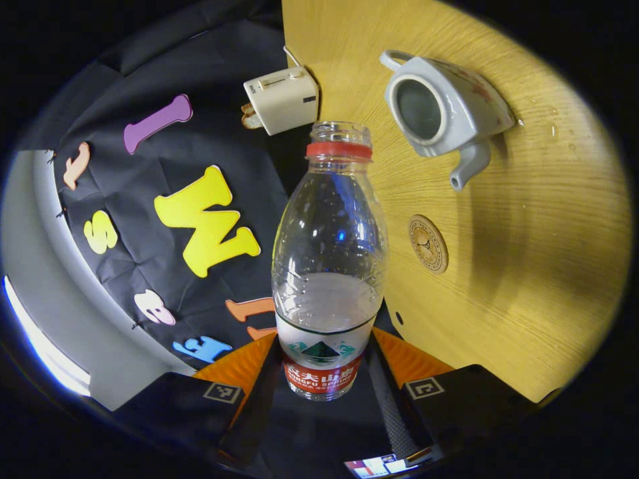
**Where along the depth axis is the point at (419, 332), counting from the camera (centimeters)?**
Its depth is about 50.9 centimeters.

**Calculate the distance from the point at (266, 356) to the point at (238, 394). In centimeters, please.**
About 4.4 centimeters.

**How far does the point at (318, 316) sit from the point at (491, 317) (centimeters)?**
It comes to 24.8 centimeters.

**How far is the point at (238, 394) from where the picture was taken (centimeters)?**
Somewhere near 6.0 centimeters.

